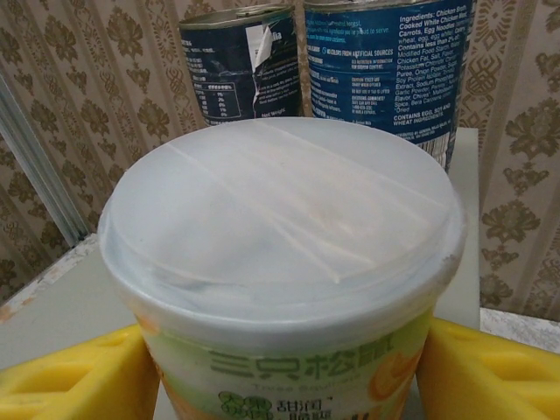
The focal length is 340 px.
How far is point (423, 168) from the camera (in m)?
0.070
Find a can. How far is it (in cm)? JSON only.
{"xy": [240, 50], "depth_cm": 19.0}
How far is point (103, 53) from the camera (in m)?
0.553
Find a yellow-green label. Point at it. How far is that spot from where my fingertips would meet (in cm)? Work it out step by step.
Where the fingertips would meet: at (286, 339), depth ≈ 9.3 cm
Yellow-green label: at (360, 382), depth ≈ 5.6 cm
Ahead = object depth - fingertip depth = 5.6 - 9.3 = -3.7 cm
Right of the fingertips ≈ 1.2 cm
Down from the fingertips ≈ -0.7 cm
Straight-line distance = √(ahead² + right² + down²) = √((-3.7)² + 1.2² + (-0.7)²) = 4.0 cm
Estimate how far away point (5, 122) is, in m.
0.698
